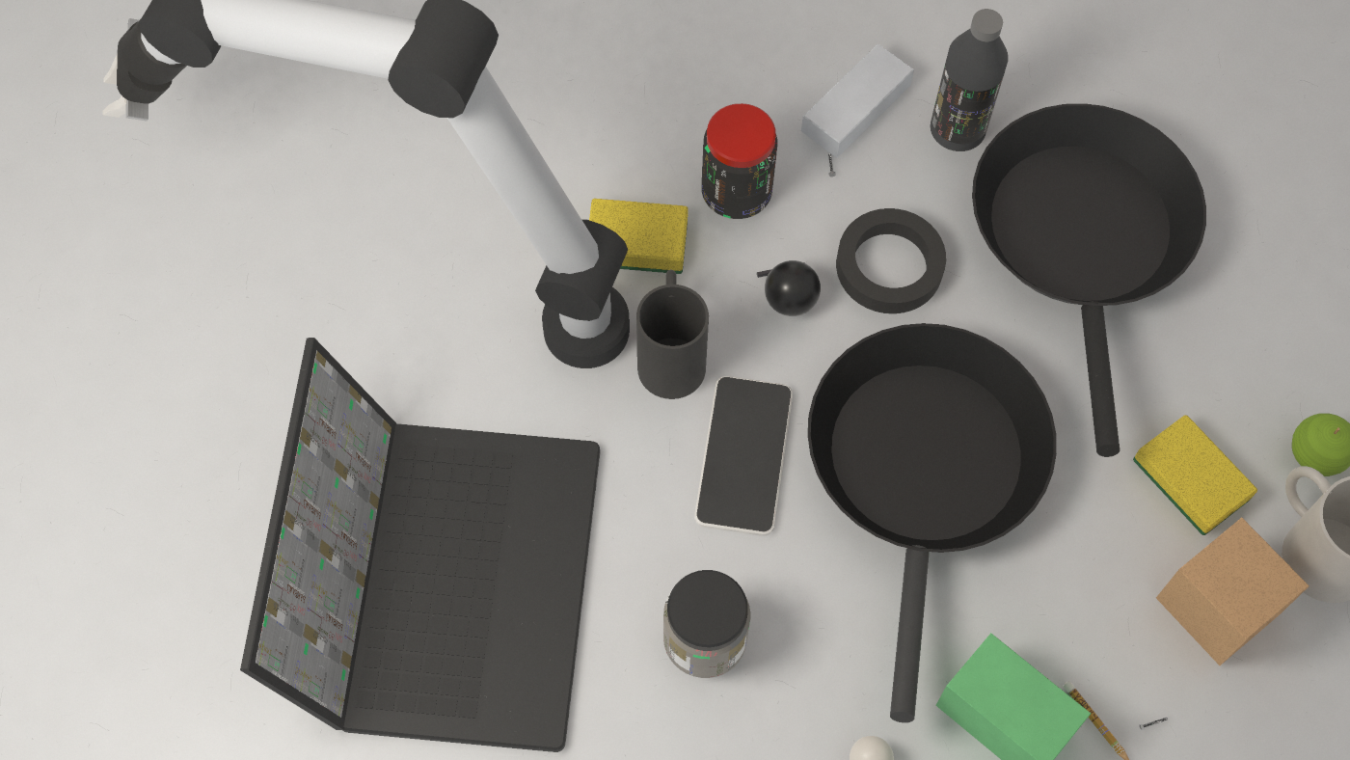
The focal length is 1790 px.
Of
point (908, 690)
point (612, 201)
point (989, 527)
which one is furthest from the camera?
point (612, 201)

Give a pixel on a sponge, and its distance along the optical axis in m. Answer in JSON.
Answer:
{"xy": [646, 232], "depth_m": 1.833}

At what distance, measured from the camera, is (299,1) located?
1.479 metres

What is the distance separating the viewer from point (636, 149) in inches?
75.29

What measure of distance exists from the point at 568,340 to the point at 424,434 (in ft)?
0.552

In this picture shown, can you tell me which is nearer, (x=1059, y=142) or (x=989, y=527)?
(x=989, y=527)

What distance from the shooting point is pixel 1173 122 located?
1933 mm

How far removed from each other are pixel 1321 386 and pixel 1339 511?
0.147 meters

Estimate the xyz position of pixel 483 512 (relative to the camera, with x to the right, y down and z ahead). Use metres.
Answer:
(-0.184, 0.127, 1.722)

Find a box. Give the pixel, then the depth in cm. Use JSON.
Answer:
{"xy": [1230, 590], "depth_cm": 162.1}

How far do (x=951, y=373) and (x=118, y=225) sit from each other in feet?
2.864

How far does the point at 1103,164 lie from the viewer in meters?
1.905

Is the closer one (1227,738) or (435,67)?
(435,67)

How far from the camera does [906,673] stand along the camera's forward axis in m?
1.602

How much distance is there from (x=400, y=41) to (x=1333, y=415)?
957mm

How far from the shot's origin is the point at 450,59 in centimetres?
141.8

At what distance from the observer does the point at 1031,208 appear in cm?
188.1

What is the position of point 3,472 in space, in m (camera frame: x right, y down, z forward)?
(-0.655, 0.090, 1.749)

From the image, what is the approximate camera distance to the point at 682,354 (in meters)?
1.699
